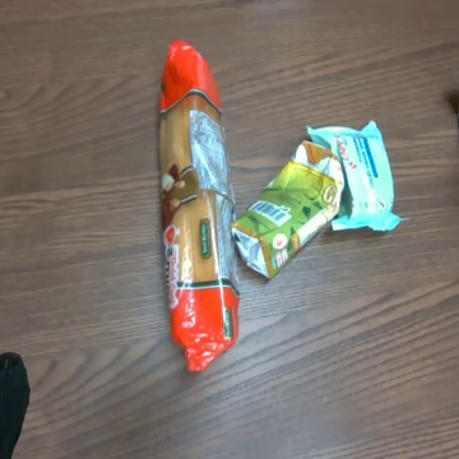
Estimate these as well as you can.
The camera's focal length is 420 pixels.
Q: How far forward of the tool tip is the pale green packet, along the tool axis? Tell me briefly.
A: Estimated 29.2 cm.
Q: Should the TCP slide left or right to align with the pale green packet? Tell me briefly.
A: Hmm, right.
